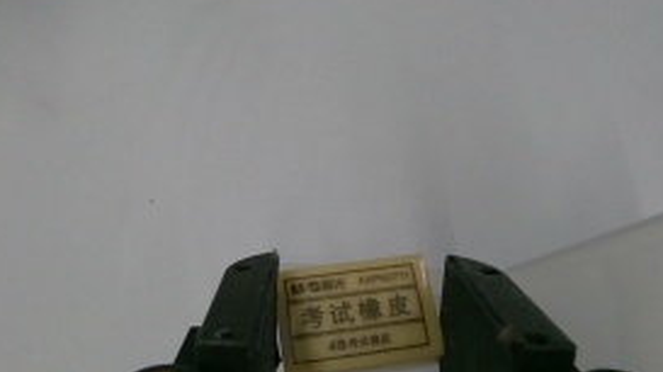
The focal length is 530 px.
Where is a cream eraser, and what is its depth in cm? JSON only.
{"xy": [360, 324], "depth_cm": 8.8}
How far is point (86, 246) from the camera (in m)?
0.169
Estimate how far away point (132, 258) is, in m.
0.168
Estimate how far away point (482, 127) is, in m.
0.185
